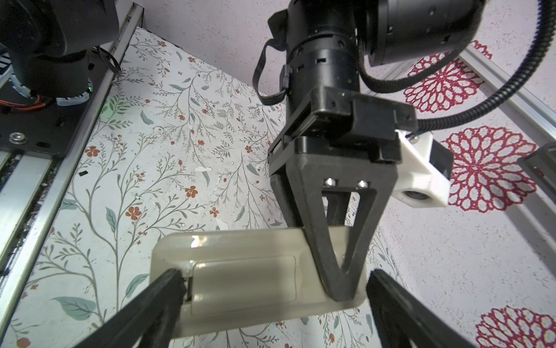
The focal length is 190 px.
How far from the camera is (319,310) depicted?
0.379 feet

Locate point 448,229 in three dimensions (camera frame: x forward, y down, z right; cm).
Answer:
(52.7, 15.4, 46.8)

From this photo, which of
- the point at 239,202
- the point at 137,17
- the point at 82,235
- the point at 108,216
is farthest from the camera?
the point at 137,17

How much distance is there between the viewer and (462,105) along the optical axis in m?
0.556

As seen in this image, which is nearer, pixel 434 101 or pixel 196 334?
pixel 196 334

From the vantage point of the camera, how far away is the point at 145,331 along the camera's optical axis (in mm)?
76

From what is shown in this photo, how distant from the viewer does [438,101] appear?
0.606 metres

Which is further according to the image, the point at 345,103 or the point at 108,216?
the point at 108,216

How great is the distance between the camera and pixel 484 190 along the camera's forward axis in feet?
1.600

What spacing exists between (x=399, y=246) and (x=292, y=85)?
65.5cm

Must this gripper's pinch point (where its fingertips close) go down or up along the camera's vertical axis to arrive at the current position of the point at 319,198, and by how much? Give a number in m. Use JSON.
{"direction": "up", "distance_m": 0.035}

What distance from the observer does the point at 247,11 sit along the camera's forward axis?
50.4 centimetres

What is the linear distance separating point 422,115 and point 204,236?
76.7 cm

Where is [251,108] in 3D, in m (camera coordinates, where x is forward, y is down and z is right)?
(0.521, -0.152, -0.065)

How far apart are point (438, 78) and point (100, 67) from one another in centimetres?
86.3

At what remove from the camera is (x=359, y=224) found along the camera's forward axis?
12.5 cm

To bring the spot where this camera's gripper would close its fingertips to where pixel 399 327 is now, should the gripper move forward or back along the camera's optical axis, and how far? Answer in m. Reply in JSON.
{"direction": "back", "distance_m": 0.021}

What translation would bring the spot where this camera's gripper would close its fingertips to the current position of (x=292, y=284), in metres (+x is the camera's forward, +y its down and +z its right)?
(0.017, 0.011, 0.010)

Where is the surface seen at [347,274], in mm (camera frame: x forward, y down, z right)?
(117, 60, 43)

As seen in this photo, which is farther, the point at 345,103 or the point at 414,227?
the point at 414,227

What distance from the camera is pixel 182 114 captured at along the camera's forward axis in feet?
1.216

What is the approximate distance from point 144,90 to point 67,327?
0.318 metres

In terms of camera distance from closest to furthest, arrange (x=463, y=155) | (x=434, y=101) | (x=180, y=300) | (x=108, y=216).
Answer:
(x=180, y=300)
(x=108, y=216)
(x=463, y=155)
(x=434, y=101)

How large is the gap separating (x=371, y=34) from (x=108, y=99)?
0.362 metres

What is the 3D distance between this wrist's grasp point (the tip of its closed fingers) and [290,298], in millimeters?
26

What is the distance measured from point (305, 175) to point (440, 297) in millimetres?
658

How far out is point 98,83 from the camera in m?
0.295
